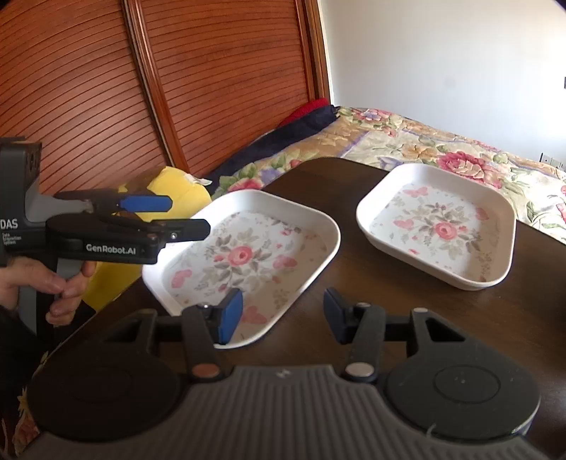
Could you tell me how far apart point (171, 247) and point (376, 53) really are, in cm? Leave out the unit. 199.9
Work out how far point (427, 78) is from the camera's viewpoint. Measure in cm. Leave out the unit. 139.8
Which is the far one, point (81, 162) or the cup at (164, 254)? Not found.
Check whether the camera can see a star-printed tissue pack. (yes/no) No.
